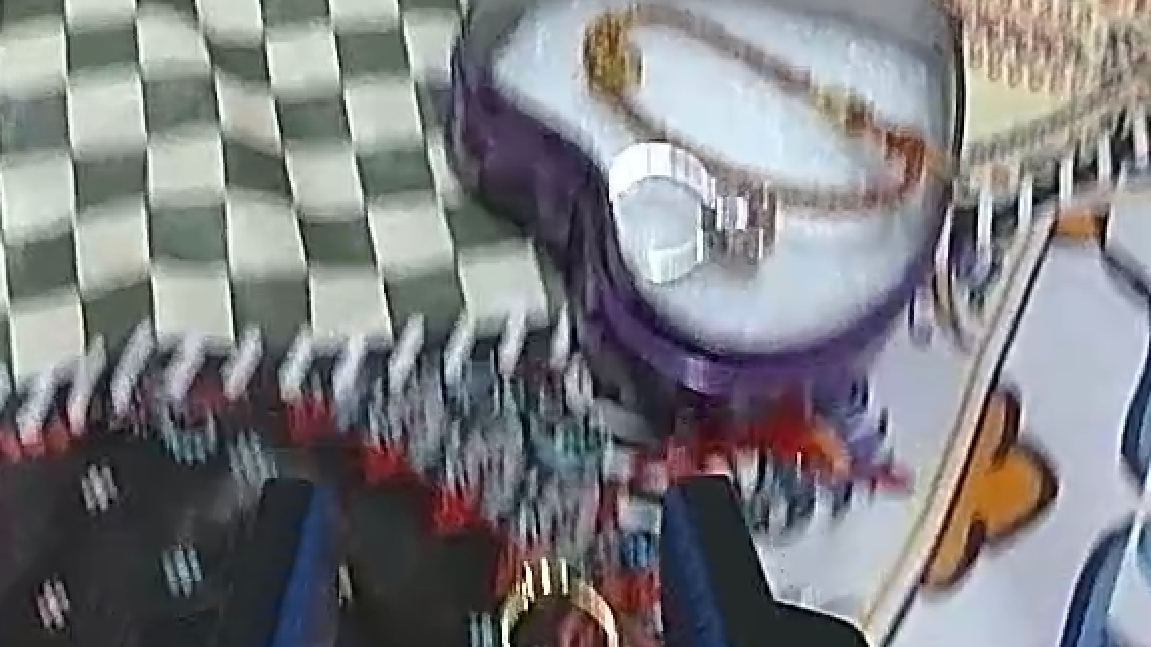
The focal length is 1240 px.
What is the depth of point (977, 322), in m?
0.225
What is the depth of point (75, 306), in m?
0.217
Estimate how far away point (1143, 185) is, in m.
0.229
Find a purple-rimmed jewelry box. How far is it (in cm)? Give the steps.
Position in the image: (517, 157)
Edges: (449, 150), (951, 196)
Size in the image = √((951 - 449)² + (196 - 150)²) = 504 px
True size ≈ 9.6 cm
Distance from the camera = focal length × true size / size in the image = 1240 × 9.6 / 504 = 23.6 cm
